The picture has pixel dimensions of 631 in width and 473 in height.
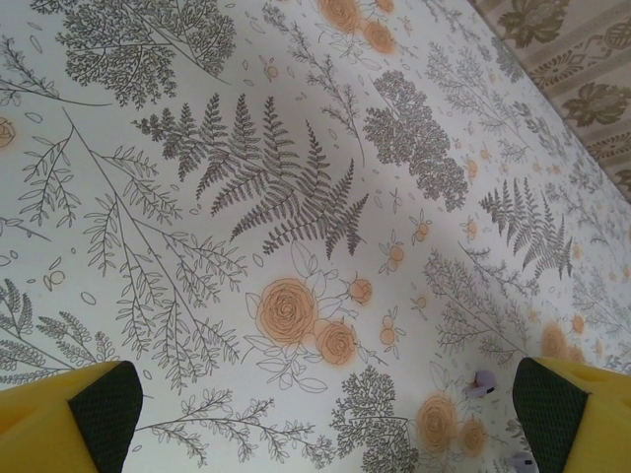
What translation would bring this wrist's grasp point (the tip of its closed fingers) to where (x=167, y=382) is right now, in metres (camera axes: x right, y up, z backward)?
(-0.080, -0.040, -0.102)

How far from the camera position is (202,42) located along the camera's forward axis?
0.24 metres

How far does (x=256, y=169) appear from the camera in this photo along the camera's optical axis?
24.2cm

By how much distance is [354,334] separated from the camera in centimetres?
25.8

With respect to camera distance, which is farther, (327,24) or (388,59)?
(388,59)

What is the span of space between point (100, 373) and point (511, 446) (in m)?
0.35

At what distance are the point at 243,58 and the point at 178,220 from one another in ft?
0.39

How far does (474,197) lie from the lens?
35.0 cm

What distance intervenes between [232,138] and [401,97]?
161 mm

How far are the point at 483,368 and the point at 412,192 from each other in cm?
15.8

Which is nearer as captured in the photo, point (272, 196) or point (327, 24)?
point (272, 196)

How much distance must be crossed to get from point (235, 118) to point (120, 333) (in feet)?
0.46

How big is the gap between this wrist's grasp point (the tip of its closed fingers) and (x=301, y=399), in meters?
0.15

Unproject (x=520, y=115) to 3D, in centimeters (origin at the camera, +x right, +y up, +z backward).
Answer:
(22.0, 13.3, -41.7)

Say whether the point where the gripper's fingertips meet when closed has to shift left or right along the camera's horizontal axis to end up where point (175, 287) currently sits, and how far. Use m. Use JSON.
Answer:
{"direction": "left", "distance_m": 0.079}

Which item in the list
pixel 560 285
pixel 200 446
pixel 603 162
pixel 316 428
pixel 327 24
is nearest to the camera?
pixel 200 446

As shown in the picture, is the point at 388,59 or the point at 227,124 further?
the point at 388,59

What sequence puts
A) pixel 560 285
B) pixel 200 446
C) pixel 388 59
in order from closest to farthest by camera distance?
1. pixel 200 446
2. pixel 388 59
3. pixel 560 285

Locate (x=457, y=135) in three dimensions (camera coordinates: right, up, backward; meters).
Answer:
(0.129, 0.094, -0.354)

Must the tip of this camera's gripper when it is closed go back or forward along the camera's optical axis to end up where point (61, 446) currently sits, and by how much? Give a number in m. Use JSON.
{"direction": "back", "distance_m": 0.026}

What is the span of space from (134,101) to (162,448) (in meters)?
0.18

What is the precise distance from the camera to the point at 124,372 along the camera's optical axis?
88 millimetres

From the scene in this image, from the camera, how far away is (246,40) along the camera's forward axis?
25.5 centimetres

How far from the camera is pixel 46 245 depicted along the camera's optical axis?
0.588 feet

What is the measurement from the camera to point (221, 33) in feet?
0.81

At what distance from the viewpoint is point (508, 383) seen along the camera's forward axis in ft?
1.09

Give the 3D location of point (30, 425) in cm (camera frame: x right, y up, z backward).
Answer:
(-5.0, -3.3, -6.6)
